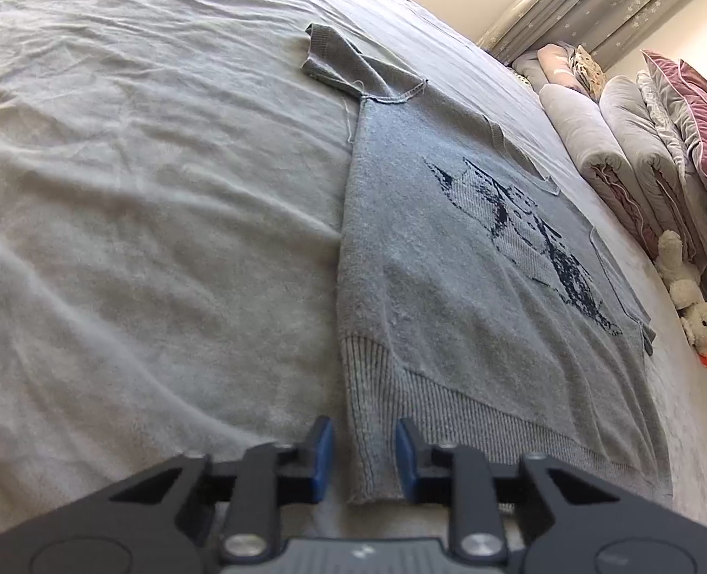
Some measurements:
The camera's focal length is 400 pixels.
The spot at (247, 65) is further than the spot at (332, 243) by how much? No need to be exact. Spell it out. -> Eight centimetres
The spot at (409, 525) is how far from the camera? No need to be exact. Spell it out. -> Fourteen centimetres
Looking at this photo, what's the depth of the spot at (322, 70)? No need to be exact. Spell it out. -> Thirty-three centimetres
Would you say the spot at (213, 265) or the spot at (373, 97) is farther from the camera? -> The spot at (373, 97)
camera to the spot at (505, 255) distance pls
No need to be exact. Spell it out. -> Thirty-three centimetres
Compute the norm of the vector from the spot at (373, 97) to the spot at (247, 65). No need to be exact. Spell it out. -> Thirteen centimetres
